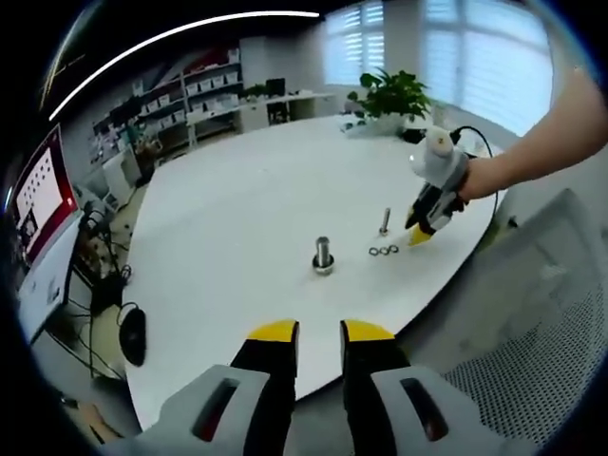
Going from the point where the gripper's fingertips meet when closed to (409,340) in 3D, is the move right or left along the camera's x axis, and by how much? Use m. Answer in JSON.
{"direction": "right", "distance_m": 0.137}

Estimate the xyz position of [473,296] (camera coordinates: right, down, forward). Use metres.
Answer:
(0.285, 0.118, 0.268)

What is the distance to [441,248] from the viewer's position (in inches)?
13.85

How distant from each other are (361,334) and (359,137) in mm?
933

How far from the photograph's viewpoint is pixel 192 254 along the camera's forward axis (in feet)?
1.21

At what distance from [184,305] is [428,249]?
46.7cm

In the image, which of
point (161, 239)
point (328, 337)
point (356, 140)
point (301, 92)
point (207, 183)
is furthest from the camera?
point (301, 92)

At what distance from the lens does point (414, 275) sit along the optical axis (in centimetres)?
31.2

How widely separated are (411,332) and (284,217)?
0.34 m

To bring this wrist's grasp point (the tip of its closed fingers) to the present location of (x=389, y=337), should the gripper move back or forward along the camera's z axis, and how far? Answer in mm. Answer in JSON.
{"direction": "back", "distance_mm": 40}

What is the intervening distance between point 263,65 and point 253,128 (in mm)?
2728

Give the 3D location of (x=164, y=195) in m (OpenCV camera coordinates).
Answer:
(-0.551, -0.133, 0.574)

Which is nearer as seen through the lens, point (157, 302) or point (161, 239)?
point (157, 302)

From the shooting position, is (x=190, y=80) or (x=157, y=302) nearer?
(x=157, y=302)

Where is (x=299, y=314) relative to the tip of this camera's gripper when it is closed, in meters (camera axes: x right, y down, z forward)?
(-0.021, 0.071, 0.152)

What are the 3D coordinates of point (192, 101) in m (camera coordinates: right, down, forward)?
(-2.963, -3.126, 3.385)

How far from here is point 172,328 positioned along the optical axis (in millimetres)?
246

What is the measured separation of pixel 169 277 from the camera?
32.1 centimetres

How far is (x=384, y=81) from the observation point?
0.74 m

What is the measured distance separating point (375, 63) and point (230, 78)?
339.8 centimetres

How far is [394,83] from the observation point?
73.8cm

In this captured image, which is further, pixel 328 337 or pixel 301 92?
pixel 301 92

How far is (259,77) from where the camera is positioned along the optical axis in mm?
3740

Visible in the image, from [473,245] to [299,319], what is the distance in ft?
1.30

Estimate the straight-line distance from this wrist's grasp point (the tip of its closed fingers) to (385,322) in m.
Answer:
0.19

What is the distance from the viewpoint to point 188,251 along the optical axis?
0.37 meters

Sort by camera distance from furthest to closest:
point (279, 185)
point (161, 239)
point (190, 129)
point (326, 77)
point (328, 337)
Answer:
point (326, 77) > point (190, 129) > point (279, 185) > point (161, 239) > point (328, 337)
